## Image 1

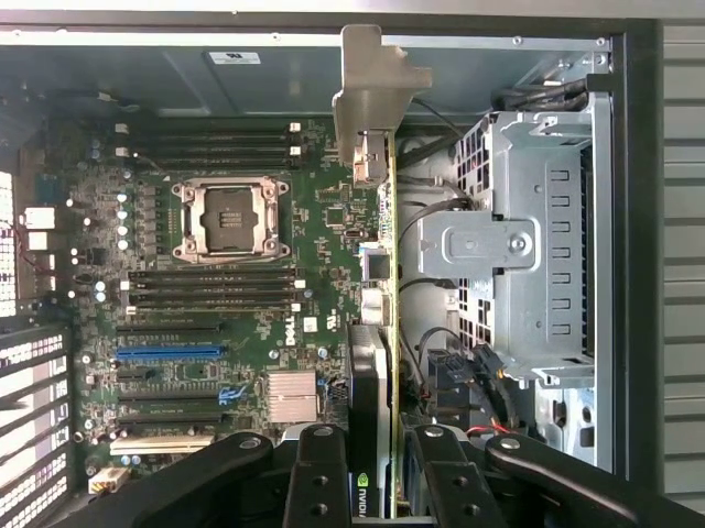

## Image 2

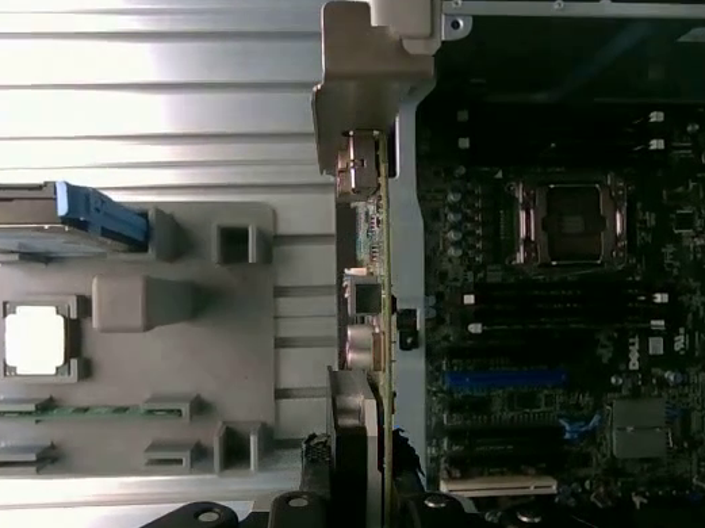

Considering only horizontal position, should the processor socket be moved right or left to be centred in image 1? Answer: right
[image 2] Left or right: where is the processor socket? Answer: right
